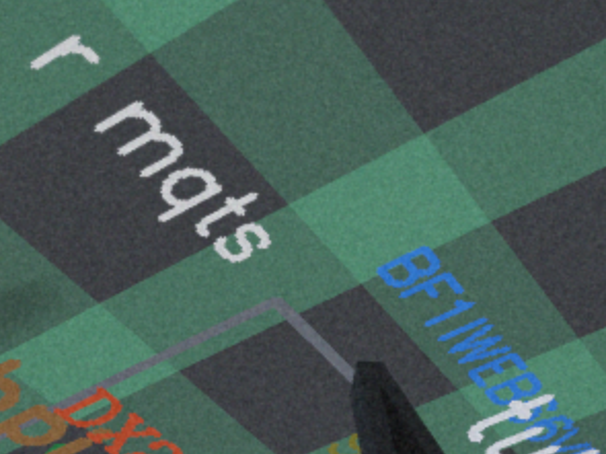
**Question:** I'd like the distance from the camera to pixel (122, 276). Use millimetres.
**Answer:** About 158 millimetres.

**Question:** For this photo, is pixel (475, 253) or pixel (5, 116) closer to the camera?
**Answer:** The closer one is pixel (5, 116).

**Question:** Pixel (588, 153) is how far from the camera? Use millimetres.
**Answer:** Approximately 155 millimetres.

**Question:** Check whether the distance from the camera to pixel (477, 243) exceeds 300 millimetres. Return a boolean.
**Answer:** False

**Question:** Quick check: how far is pixel (588, 153) from pixel (475, 253)? Use millimetres.
**Answer:** Just about 22 millimetres.

**Question:** How far is pixel (477, 243) located from pixel (122, 276)? Use millimetres.
**Answer:** That's roughly 50 millimetres.

